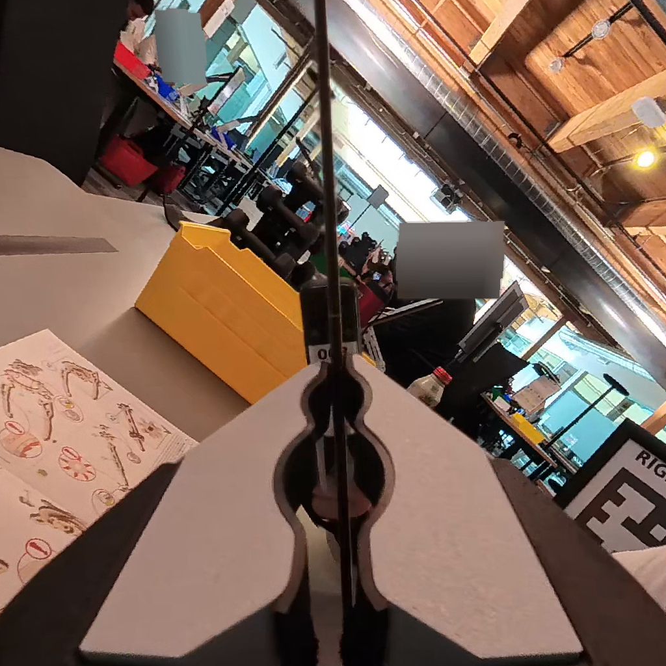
> Checking: how far is the yellow bin @ (224, 304) from my camera right now?
I'd say 0.553 m.
> Where along the depth axis is point (646, 657), counting from the camera?
It's roughly 0.058 m from the lens.
> How far is the thin wooden sheet @ (329, 203) from where the picture was taken?
0.153 m or so.
> whats closer to the camera point (172, 180) or point (622, 110)
Should be point (622, 110).
> What's the depth of point (39, 594) in this frame?
Point (39, 594) sits about 0.068 m away.
> What's the camera depth reading for point (127, 444)?
Around 0.349 m.
> Is point (631, 57) or point (99, 449) the nearer one?
Point (99, 449) is closest.
